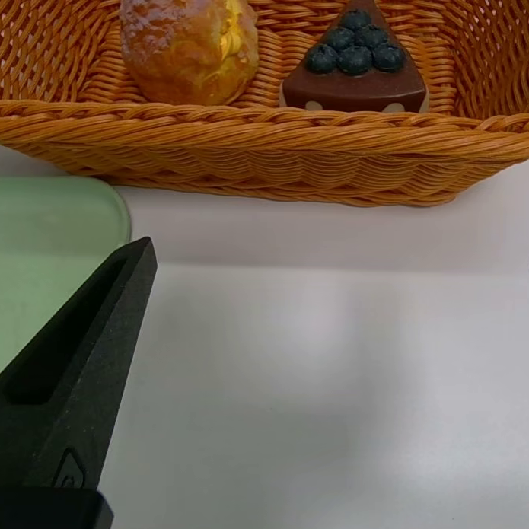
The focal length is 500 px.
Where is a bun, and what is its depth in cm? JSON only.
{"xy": [189, 39], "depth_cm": 24.5}
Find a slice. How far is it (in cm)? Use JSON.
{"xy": [355, 74], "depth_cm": 23.4}
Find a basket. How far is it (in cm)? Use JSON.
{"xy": [3, 71], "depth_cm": 25.0}
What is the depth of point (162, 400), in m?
0.226
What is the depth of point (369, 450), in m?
0.215
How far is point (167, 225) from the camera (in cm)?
27.3
